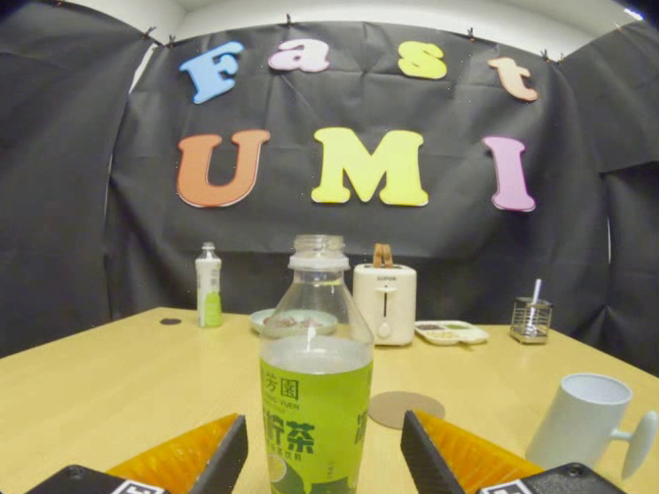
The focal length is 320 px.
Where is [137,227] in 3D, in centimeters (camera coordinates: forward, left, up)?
(88.7, 61.3, 9.5)

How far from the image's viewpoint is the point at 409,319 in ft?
1.97

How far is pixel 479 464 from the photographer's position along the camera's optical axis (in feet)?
0.25

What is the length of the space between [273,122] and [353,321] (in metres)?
0.98

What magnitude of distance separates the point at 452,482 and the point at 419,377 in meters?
0.40

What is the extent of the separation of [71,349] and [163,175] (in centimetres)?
71.1

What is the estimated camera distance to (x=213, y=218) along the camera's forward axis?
91.6 cm

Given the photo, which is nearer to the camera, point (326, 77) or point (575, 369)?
point (575, 369)

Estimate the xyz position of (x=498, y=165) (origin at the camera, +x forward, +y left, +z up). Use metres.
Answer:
(0.886, -0.541, 0.325)

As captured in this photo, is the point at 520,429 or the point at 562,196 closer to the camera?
the point at 520,429

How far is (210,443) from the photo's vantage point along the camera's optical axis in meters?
0.10

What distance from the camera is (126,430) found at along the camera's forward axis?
21.5 cm

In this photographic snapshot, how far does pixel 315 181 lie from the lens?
0.93m

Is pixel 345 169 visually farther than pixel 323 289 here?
Yes

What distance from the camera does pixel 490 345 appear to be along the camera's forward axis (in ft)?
1.91

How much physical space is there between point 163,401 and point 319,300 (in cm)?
29.8

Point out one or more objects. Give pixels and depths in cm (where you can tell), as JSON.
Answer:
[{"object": "tray", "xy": [451, 331], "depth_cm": 64.5}, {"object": "round coaster", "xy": [402, 402], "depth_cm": 34.3}, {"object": "wooden bench", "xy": [95, 395], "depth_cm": 27.0}, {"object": "plate", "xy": [272, 319]}, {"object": "uncapped clear plastic juice bottle", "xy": [316, 395]}, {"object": "toaster", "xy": [384, 302], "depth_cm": 59.2}]

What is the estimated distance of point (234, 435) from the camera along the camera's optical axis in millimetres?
107
